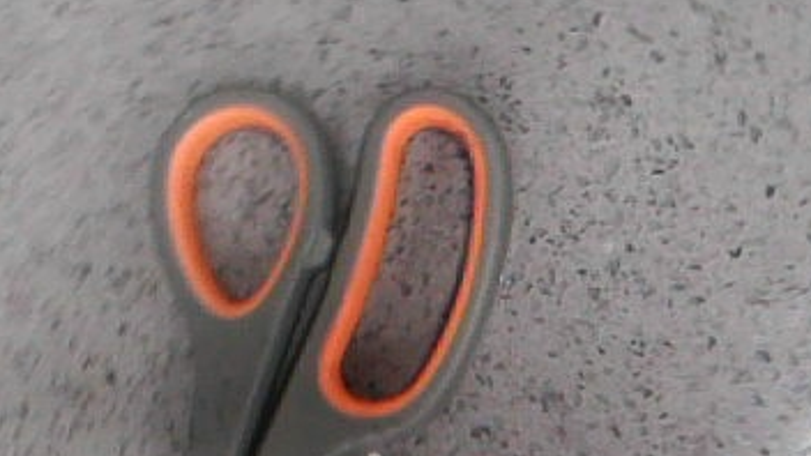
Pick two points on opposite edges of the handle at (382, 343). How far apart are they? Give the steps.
Real span ≈ 3.1 cm
Endpoints: (315, 320), (459, 371)
Span in pixels = sqrt((459 - 315)^2 + (371 - 320)^2) = 153 px
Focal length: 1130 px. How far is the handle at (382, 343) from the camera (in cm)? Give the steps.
Depth = focal length * real span / span in pixels = 1130 * 3.1 / 153 = 22.9 cm
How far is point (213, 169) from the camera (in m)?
0.250
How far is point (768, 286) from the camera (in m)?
0.228
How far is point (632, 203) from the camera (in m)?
0.234
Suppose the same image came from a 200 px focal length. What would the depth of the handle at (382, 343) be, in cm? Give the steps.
Depth = focal length * real span / span in pixels = 200 * 3.1 / 153 = 4.1 cm
